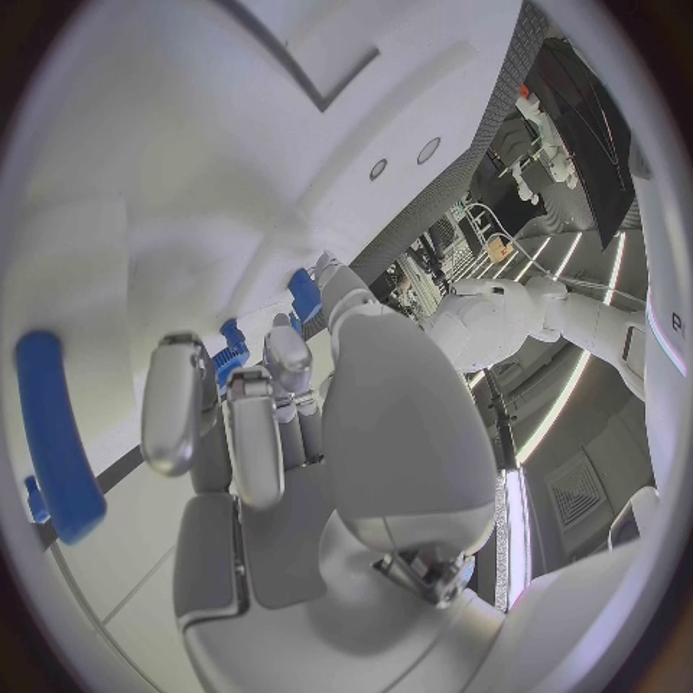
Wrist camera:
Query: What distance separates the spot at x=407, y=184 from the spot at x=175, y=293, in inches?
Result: around 7in
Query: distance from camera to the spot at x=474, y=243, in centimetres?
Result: around 299cm
